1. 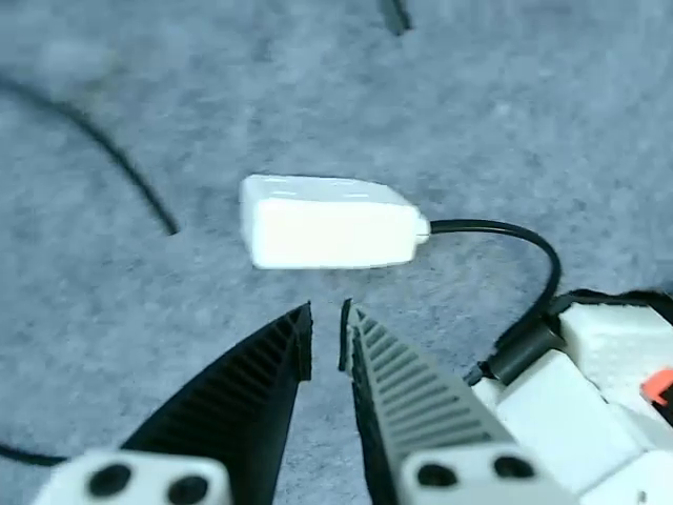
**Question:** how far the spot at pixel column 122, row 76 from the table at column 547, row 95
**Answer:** ~0.127m

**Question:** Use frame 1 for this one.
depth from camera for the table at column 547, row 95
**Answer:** ~0.154m

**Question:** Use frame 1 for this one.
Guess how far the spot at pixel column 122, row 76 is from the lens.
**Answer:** ~0.122m

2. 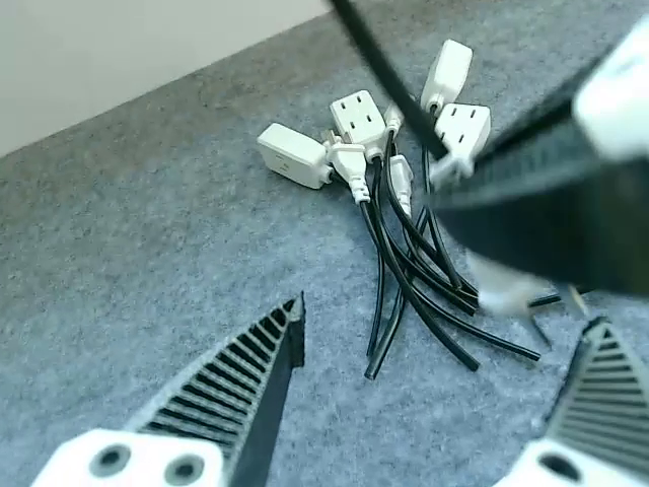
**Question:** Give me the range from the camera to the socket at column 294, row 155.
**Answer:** ~0.295m

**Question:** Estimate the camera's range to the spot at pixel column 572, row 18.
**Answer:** ~0.344m

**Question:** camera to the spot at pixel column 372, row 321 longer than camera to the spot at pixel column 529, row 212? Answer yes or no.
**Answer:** yes

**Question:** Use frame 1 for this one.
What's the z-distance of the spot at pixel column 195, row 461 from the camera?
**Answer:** ~0.077m

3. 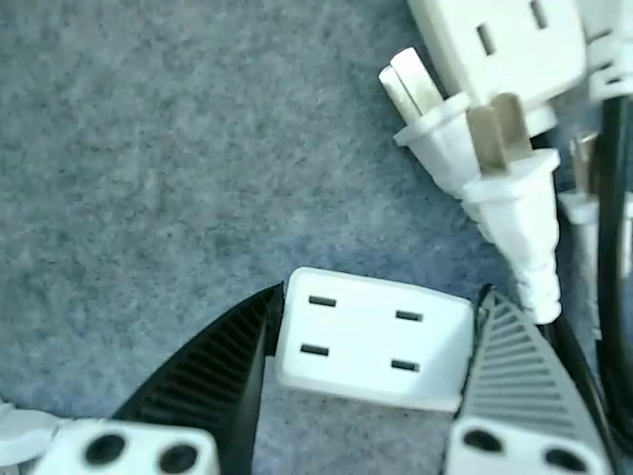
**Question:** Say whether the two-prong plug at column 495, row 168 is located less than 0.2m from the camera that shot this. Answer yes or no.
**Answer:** yes

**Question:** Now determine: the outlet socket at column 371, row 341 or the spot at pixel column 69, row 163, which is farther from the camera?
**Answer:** the spot at pixel column 69, row 163

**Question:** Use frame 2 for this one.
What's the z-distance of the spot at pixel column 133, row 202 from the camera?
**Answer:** ~0.351m

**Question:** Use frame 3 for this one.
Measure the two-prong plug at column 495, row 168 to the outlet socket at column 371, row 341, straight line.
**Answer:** ~0.051m

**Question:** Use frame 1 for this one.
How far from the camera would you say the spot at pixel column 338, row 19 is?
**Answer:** ~0.126m

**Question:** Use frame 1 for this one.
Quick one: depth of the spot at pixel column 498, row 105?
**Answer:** ~0.152m

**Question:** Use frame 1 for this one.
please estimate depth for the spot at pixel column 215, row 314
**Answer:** ~0.174m

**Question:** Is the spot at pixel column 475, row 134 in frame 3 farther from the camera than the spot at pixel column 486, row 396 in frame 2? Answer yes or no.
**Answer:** no

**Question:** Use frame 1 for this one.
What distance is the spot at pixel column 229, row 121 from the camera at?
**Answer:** ~0.135m

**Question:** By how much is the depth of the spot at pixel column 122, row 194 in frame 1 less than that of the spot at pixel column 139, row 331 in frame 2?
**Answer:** 0.139m

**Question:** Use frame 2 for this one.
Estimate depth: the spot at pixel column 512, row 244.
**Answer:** ~0.093m

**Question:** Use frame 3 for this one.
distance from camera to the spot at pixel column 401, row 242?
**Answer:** ~0.129m

